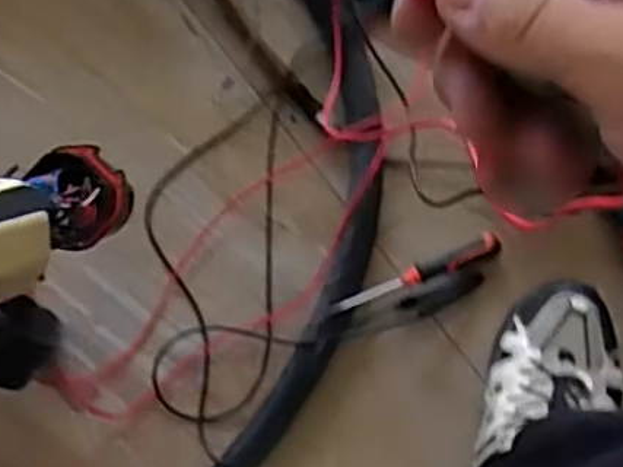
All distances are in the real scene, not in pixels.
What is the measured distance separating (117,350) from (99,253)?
0.292 feet

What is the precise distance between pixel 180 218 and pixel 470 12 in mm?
582

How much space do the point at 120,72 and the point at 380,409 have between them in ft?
1.293

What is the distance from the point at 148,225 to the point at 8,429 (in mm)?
214

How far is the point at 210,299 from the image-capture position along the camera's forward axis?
759 mm

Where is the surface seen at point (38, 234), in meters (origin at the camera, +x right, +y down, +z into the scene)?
(-0.169, 0.000, 0.526)

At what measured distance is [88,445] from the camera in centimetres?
73.1

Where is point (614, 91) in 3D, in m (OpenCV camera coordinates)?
(0.069, -0.032, 0.193)

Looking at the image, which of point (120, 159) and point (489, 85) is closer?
point (489, 85)

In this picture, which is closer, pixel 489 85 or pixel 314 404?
pixel 489 85

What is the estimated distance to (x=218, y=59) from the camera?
31.28 inches

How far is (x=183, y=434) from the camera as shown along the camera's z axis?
736 millimetres

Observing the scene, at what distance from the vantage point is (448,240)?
74.9 cm

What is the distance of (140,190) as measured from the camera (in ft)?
2.571

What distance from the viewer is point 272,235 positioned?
77.3cm

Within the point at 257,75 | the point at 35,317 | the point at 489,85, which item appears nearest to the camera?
the point at 489,85

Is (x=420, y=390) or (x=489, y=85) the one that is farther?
(x=420, y=390)

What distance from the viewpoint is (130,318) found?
2.473 ft

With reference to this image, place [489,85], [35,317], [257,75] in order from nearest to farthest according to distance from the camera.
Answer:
[489,85] < [35,317] < [257,75]

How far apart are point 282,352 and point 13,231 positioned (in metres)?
0.306

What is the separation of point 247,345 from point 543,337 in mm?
254

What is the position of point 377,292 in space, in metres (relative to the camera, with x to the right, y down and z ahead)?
(0.058, 0.052, 0.751)

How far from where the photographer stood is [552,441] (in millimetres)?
534
